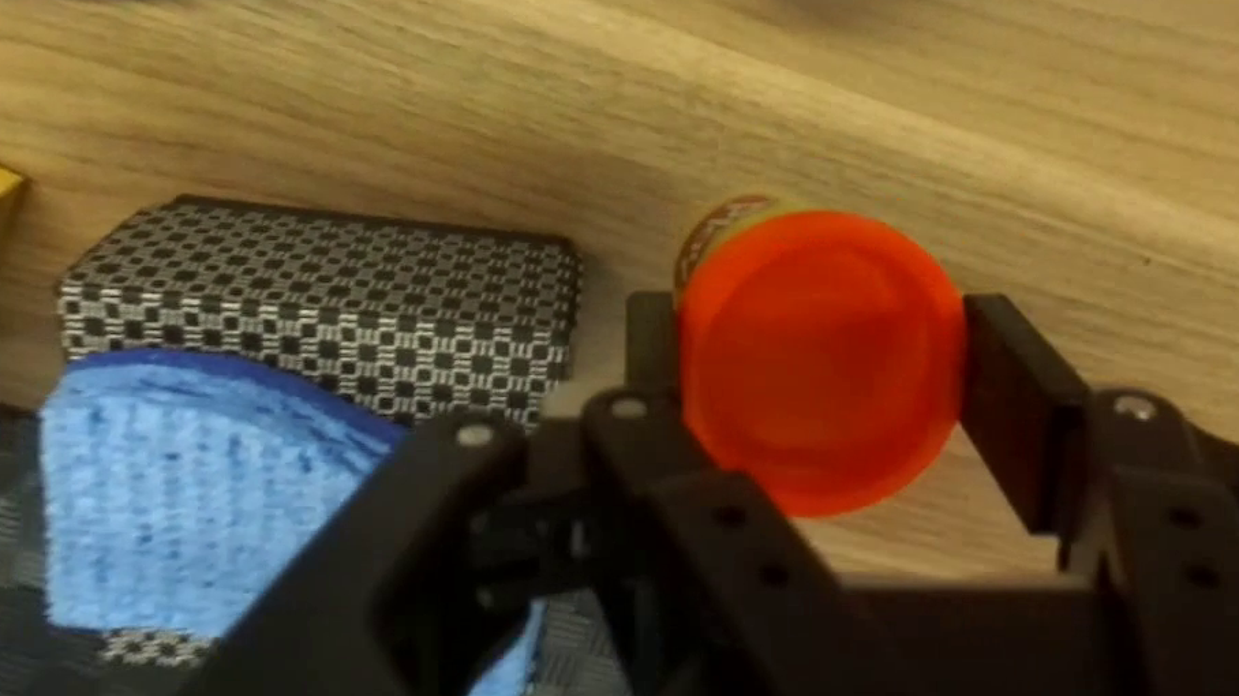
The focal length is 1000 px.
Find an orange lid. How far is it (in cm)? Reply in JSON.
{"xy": [819, 311], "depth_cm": 15.9}
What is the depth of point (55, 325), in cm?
29.1
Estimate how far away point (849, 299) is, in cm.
16.0
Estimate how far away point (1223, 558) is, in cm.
9.1
